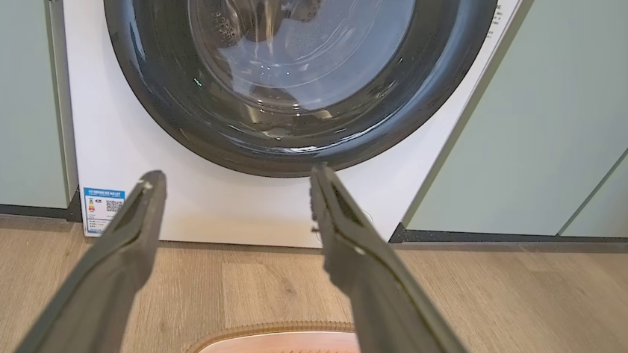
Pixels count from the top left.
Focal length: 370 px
<question>Find the distance between pixel (x=420, y=35) and the camera. Report lengths in m. Format: JSON</question>
<answer>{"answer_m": 0.512}</answer>
<question>Note to self: check how much farther pixel (x=594, y=9) is from the camera than pixel (x=6, y=151). Report lengths in m. Format: JSON</question>
<answer>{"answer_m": 0.107}</answer>
<question>Please estimate how far pixel (x=581, y=54) lies from pixel (x=594, y=9). Report lengths in m. Format: JSON</question>
<answer>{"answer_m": 0.075}</answer>
<question>Estimate the extra distance from the camera to pixel (x=581, y=54) compared with pixel (x=390, y=330). Report lengths in m. Format: JSON</question>
<answer>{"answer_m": 0.582}</answer>
<question>Tell me the distance between pixel (x=510, y=318) and pixel (x=6, y=151). Report lengths in m. Format: JSON</question>
<answer>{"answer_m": 0.986}</answer>
<question>Find the distance between pixel (x=208, y=304) and the camera. Report lengths in m. Format: JSON</question>
<answer>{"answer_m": 0.640}</answer>
